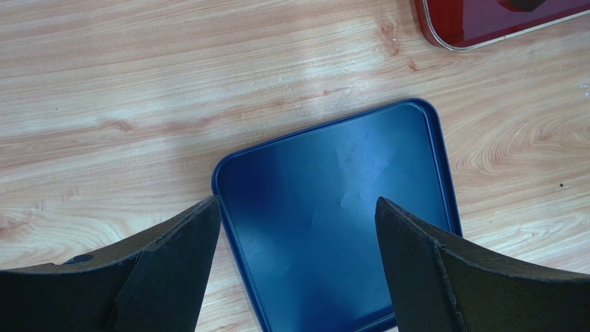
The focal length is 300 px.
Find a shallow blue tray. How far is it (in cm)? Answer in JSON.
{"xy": [333, 221], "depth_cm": 24.7}
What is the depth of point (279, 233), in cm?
24.0
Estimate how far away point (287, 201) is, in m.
0.238
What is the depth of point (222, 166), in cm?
22.3
